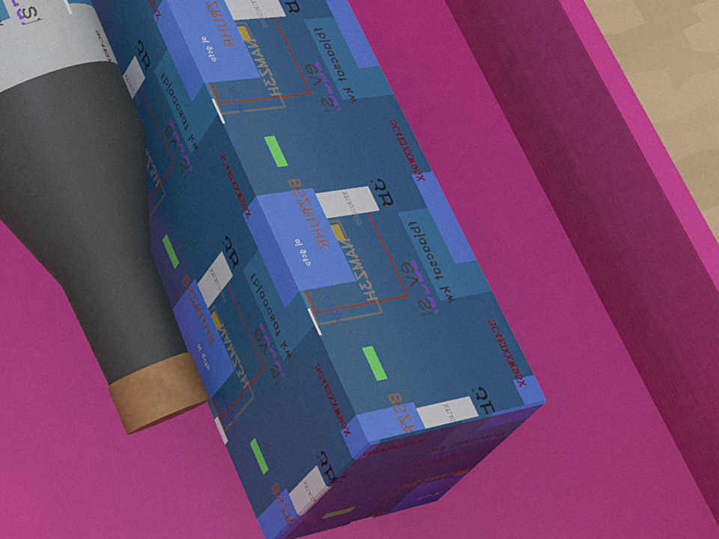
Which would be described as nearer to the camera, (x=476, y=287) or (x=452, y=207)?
(x=476, y=287)

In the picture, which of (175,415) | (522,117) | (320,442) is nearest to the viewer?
(320,442)

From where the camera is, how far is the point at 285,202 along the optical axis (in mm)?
611

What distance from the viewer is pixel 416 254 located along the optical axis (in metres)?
0.624

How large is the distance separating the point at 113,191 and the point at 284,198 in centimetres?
5.8

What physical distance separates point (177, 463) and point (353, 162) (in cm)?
12.8

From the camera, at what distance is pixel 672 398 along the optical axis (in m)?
0.662

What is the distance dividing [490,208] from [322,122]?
102 mm

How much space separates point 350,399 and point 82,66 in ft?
0.474

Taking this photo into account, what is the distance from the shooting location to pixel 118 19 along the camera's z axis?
661mm

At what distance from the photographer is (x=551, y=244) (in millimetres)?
709

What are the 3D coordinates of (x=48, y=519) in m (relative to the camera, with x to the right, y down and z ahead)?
(-0.108, 0.087, 0.668)

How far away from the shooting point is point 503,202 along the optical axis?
715 mm

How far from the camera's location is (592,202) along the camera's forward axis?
0.663 metres

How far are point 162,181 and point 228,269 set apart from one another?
0.046 metres

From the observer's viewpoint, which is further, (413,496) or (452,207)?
(452,207)

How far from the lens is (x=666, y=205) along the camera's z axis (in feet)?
1.938

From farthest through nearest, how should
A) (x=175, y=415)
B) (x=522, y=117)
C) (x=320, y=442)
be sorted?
(x=522, y=117)
(x=175, y=415)
(x=320, y=442)

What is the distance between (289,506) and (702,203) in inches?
8.19

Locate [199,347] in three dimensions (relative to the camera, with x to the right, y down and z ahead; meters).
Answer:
(-0.054, 0.026, 0.648)

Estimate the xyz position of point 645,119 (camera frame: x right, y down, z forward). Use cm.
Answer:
(8.9, -4.7, 59.8)

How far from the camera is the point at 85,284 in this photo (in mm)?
628
